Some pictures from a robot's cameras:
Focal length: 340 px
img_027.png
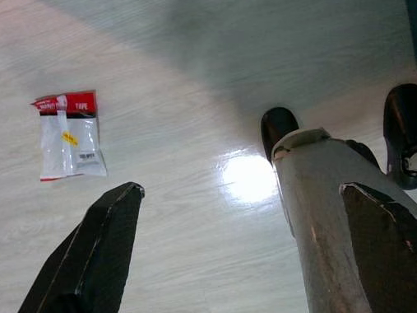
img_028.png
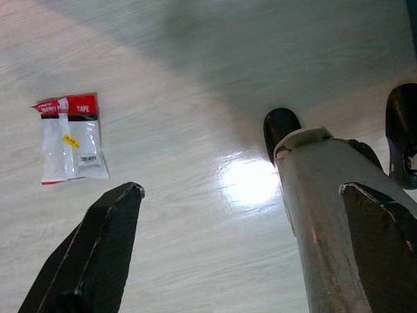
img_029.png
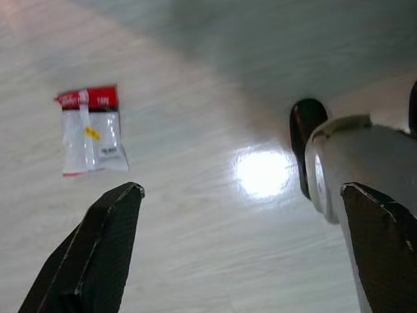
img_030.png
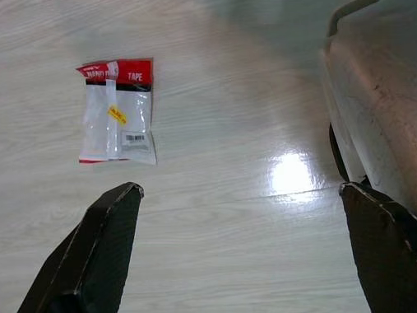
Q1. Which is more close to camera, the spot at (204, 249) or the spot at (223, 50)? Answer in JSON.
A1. {"value": "spot at (223, 50)"}

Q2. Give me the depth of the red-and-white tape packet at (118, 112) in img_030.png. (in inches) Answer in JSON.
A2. {"value_in": 21.0}

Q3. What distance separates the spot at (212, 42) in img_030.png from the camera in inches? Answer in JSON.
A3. {"value_in": 19.3}

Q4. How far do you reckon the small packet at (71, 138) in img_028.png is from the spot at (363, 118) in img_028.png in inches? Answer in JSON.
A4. {"value_in": 21.2}

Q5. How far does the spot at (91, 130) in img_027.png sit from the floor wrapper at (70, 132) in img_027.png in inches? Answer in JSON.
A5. {"value_in": 1.7}

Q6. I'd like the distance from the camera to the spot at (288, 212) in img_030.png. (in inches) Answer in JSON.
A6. {"value_in": 20.8}

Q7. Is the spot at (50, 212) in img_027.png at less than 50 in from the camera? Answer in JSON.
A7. {"value": true}

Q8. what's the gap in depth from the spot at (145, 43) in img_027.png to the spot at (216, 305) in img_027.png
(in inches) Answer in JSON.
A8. {"value_in": 4.4}

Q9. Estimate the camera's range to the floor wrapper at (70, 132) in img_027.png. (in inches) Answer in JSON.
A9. {"value_in": 25.3}

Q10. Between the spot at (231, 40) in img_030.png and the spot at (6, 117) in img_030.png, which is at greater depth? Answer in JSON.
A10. {"value": "spot at (6, 117) in img_030.png"}

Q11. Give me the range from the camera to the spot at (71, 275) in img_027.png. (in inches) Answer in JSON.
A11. {"value_in": 2.7}

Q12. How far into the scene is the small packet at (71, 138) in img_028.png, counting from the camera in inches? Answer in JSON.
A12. {"value_in": 25.2}

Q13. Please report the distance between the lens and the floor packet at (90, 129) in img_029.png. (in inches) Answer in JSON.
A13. {"value_in": 25.4}

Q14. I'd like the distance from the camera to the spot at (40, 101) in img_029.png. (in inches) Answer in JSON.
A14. {"value_in": 25.8}

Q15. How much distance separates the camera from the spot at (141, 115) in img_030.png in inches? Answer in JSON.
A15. {"value_in": 20.7}

